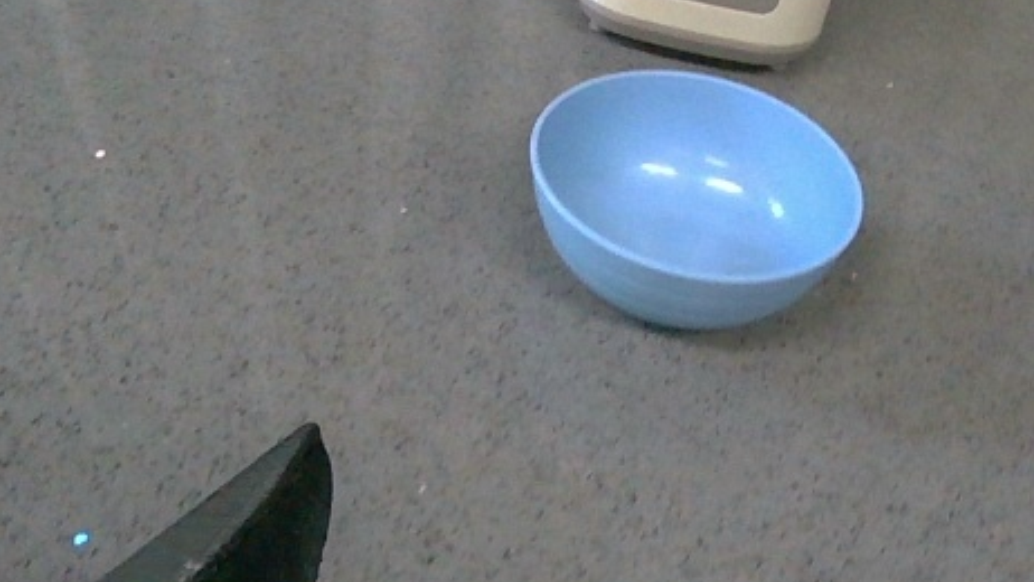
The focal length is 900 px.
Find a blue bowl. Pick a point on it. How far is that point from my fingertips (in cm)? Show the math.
Where the fingertips would meet: pixel (683, 458), depth ≈ 10.2 cm
Blue bowl: pixel (699, 202), depth ≈ 42.6 cm
Ahead = object depth - fingertip depth = 42.6 - 10.2 = 32.4 cm
Right of the fingertips ≈ 3.6 cm
Down from the fingertips ≈ -5.4 cm
Straight-line distance = sqrt(ahead^2 + right^2 + down^2) = sqrt(32.4^2 + 3.6^2 + (-5.4)^2) = 33.0 cm
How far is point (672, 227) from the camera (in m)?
0.415
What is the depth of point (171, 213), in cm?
38.7
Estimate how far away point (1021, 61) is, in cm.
62.9
